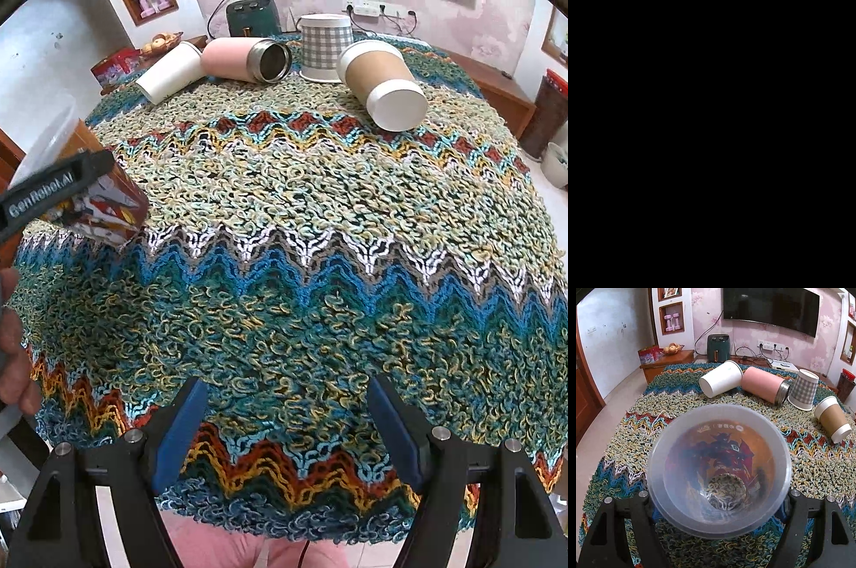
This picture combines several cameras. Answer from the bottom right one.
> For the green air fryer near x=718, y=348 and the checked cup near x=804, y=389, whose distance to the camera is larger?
the green air fryer
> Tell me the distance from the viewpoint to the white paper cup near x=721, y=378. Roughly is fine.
~27 centimetres
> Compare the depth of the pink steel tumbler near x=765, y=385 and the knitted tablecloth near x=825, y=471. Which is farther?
the pink steel tumbler
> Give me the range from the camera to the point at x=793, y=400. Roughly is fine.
~28 centimetres
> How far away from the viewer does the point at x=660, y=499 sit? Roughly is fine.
~6 centimetres
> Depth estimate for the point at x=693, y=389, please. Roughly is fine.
~34 centimetres
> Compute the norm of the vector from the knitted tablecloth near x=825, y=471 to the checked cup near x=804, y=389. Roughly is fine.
~18 centimetres
